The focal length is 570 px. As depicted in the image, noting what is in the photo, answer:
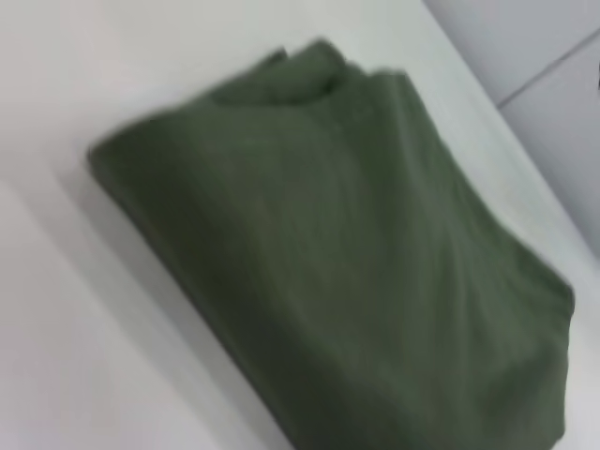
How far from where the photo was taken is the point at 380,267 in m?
0.24

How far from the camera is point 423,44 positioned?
678 millimetres

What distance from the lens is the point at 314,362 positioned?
7.79 inches

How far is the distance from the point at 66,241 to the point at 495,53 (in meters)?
0.77

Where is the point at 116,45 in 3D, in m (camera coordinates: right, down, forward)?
(-0.079, -0.082, 0.258)

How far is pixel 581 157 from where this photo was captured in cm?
78.6

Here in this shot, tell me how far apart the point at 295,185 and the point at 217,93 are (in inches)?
3.18

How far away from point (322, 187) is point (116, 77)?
100 millimetres

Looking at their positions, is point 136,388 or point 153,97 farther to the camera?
point 153,97

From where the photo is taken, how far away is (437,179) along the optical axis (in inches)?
12.42

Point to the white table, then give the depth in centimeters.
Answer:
(84, 356), 16.6 centimeters

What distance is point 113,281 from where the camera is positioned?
0.19 metres

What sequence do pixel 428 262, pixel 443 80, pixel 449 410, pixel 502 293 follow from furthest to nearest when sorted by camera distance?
1. pixel 443 80
2. pixel 502 293
3. pixel 428 262
4. pixel 449 410

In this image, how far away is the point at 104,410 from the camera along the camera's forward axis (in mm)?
162

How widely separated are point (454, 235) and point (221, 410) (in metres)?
0.16

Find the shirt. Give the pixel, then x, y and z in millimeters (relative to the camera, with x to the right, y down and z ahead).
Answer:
(355, 272), at (25, 18, 231)

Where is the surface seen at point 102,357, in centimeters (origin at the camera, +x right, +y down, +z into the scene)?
(-5.7, 3.8, 17.0)

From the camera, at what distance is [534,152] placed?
2.669 feet

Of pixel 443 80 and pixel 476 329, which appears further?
pixel 443 80
